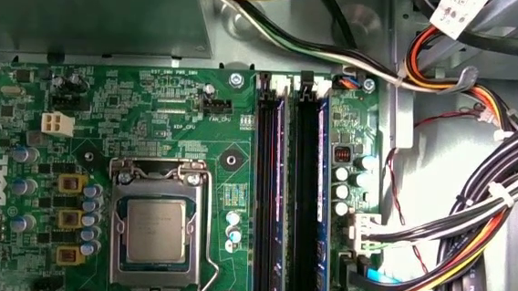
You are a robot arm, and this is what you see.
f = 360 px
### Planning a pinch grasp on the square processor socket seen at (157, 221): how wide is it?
0.029 meters

